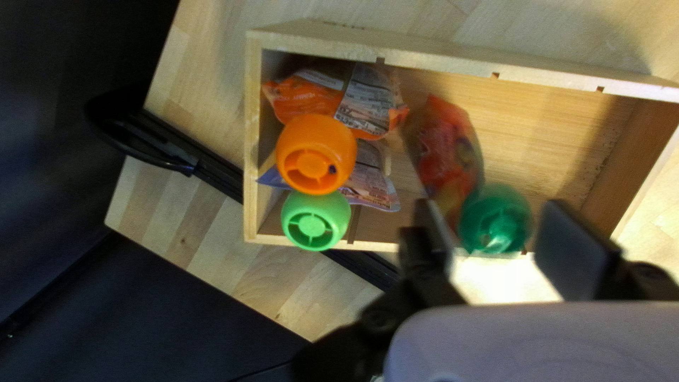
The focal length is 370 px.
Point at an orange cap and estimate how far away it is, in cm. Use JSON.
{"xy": [317, 149], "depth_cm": 14.0}
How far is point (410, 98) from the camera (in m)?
0.283
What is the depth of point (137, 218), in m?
0.393
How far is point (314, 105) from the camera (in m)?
0.179
